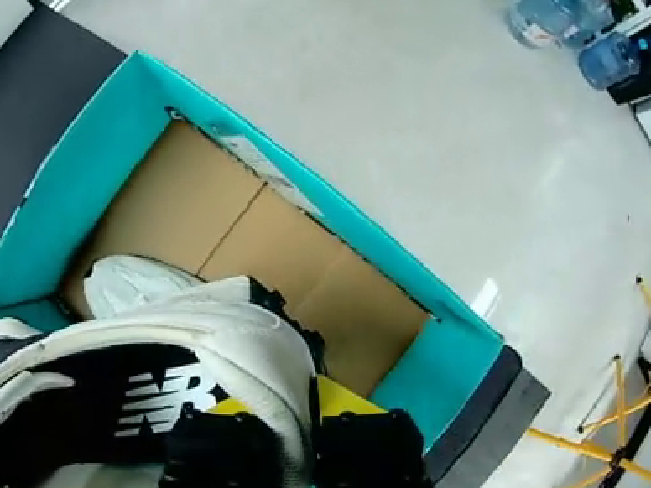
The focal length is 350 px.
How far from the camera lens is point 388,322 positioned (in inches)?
16.15

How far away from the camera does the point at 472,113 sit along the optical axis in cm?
131.6

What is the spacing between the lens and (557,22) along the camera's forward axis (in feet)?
3.893

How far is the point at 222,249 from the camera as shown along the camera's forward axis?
1.253 ft

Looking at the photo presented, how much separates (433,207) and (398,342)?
949mm

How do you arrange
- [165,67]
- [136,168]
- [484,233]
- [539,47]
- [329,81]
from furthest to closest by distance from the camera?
[539,47] > [484,233] > [329,81] > [136,168] > [165,67]

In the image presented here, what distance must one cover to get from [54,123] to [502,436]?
80.7 centimetres

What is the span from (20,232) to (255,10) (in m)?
1.330

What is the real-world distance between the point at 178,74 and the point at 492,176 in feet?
4.463

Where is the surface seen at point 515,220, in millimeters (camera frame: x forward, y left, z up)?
(1337, -808, 100)

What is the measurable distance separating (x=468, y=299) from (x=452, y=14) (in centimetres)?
129.0

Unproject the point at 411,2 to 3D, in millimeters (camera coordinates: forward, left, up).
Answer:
(1292, -414, 1089)

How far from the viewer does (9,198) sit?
0.334 m

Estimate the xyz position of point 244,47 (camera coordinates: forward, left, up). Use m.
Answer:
(1.162, 0.294, 0.746)

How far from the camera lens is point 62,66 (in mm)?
351

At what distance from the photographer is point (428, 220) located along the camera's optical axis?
4.146 ft

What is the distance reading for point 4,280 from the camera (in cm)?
22.5

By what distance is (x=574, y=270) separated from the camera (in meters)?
1.402

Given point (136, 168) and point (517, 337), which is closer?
point (136, 168)

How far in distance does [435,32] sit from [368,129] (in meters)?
0.621

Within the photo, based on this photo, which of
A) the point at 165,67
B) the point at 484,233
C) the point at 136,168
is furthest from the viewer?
the point at 484,233

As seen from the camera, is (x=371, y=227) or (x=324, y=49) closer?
(x=371, y=227)

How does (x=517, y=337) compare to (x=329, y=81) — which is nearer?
(x=329, y=81)
